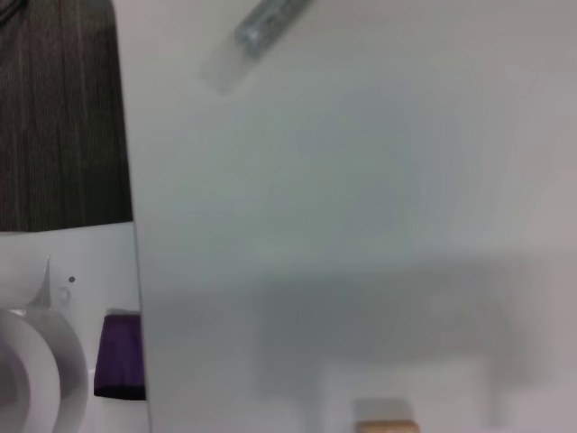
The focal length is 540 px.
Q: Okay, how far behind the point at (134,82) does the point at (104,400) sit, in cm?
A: 48.7 cm
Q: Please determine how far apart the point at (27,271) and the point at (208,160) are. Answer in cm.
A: 61.2 cm
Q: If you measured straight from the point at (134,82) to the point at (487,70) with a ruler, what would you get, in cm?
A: 15.1 cm
